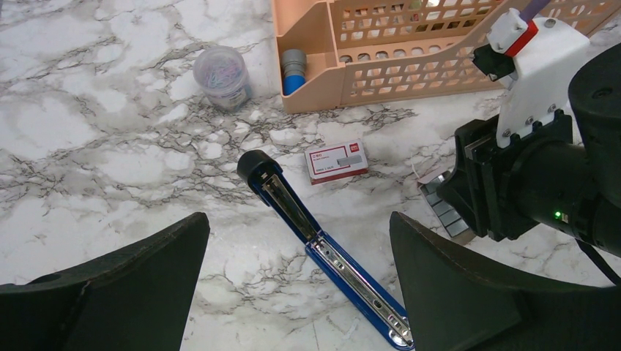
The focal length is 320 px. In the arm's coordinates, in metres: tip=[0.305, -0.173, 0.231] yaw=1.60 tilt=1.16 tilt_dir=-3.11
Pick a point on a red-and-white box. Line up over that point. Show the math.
Red-and-white box: at (337, 161)
Spot straight below the gripper: (305, 249)
Offset right in the image ≈ 0.035 m
Offset up in the image ≈ 0.100 m
Image right, in the arm's axes = (cos(yaw), sin(yaw)) = (cos(1.60), sin(1.60)) = (-0.029, 1.000)
Image up, in the arm's axes = (-sin(yaw), cos(yaw)) = (-1.000, -0.029)
Move = offset right × image right + offset up × image up = 0.035 × (-0.029, 1.000) + 0.100 × (-1.000, -0.029) = (-0.101, 0.032) m
New position = tip + move = (0.305, -0.173) + (-0.101, 0.032) = (0.204, -0.141) m
Length of the move = √((-0.101)² + 0.032²) = 0.106 m
Lined up to begin with (within 0.02 m)? 0.106 ≥ 0.02, so no
